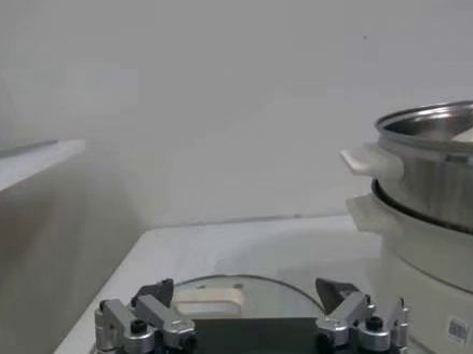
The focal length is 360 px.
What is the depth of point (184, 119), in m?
0.691
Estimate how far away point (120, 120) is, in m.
0.704
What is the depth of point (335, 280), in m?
0.503
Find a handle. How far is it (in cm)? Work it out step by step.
Location: (368, 160)
Edges: (345, 161), (402, 161)
Size in the image = 402 - 345 = 57 px
Real size: about 5.4 cm
Depth = focal length * real size / size in the image = 360 * 5.4 / 57 = 34.1 cm
